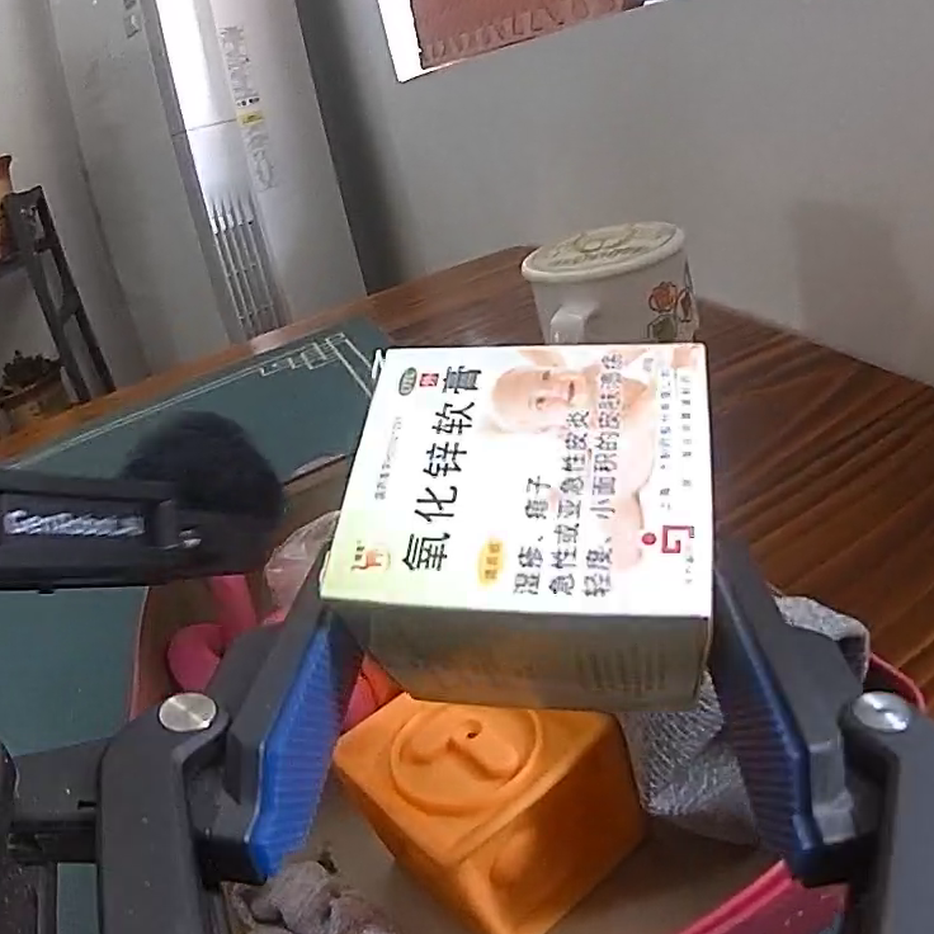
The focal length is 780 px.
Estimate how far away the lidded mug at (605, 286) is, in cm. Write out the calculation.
Real span ~ 7.7 cm
Edge pixels: (531, 293), (692, 279)
Apparent span = sqrt((692 - 531)**2 + (293 - 279)**2) = 162 px
Distance from the camera = focal length * real span / apparent span = 780 * 7.7 / 162 = 37.1 cm
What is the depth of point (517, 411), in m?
0.11
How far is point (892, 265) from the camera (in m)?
0.38
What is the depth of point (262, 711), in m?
0.07
